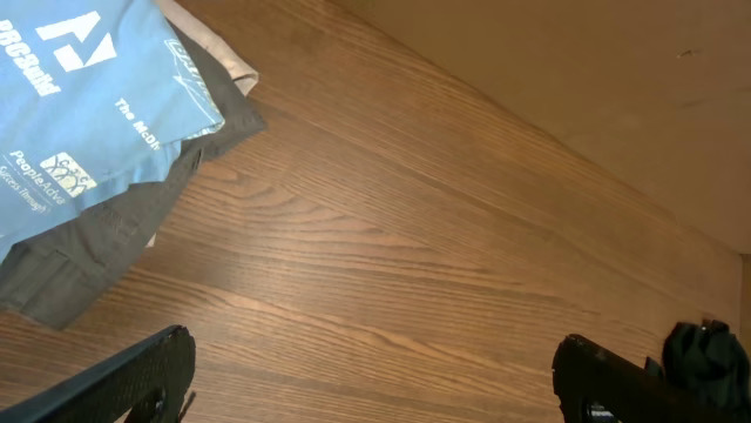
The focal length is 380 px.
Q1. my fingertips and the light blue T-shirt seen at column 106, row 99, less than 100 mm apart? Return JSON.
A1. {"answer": false}

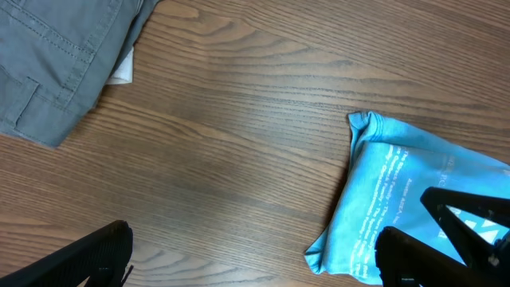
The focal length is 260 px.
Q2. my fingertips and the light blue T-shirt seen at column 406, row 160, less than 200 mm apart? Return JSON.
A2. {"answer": false}

